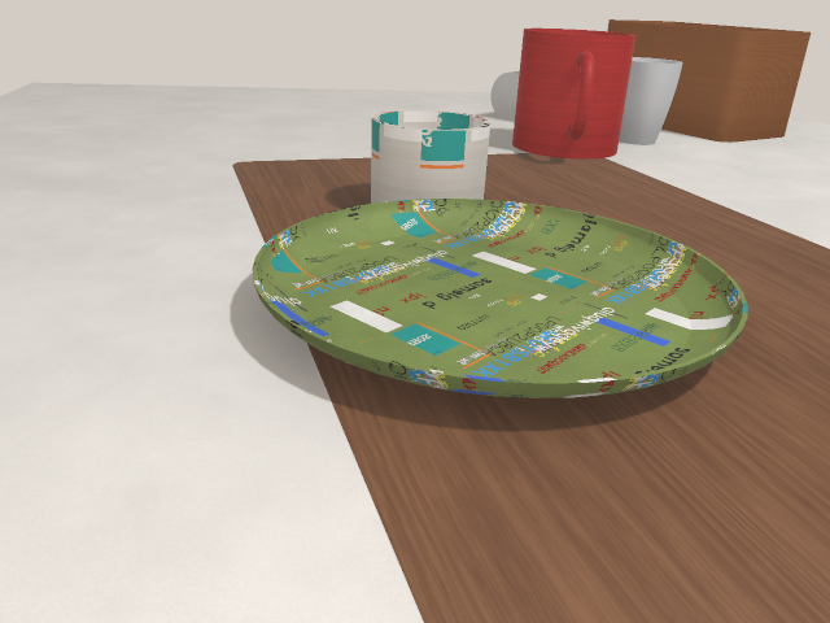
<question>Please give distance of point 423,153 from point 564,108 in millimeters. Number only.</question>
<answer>213</answer>
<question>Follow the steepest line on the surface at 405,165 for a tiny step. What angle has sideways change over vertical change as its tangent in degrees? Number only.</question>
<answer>0</answer>
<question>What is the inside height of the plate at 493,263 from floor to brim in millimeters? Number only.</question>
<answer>13</answer>
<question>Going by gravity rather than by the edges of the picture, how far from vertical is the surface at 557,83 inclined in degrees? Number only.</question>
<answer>0</answer>
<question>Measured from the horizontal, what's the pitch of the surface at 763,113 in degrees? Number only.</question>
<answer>90</answer>
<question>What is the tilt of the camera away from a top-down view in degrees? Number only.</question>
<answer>65</answer>
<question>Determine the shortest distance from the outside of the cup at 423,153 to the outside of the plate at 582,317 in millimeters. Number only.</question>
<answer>14</answer>
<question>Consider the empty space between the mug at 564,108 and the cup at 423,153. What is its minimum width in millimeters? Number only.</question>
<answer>123</answer>
